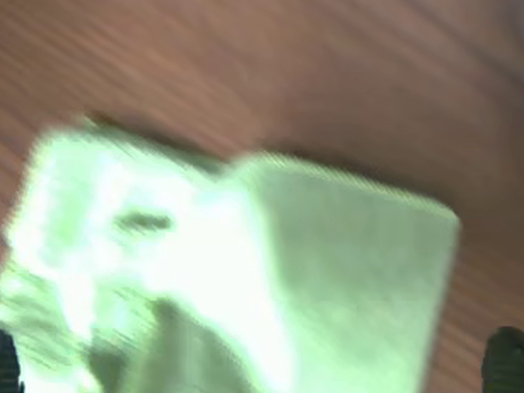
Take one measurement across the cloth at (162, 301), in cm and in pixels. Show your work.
True size ≈ 17.6 cm
Edge pixels: (6, 262), (423, 368)
Size in the image = √((423 − 6)² + (368 − 262)²) = 430 px
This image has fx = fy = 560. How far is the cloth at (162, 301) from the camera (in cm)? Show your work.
Distance from the camera = focal length × true size / size in the image = 560 × 17.6 / 430 = 22.9 cm
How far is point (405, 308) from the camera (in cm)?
21.2
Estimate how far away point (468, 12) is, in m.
0.27
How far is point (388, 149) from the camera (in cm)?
25.5
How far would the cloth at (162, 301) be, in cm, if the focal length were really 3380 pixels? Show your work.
Distance from the camera = focal length × true size / size in the image = 3380 × 17.6 / 430 = 138.3 cm
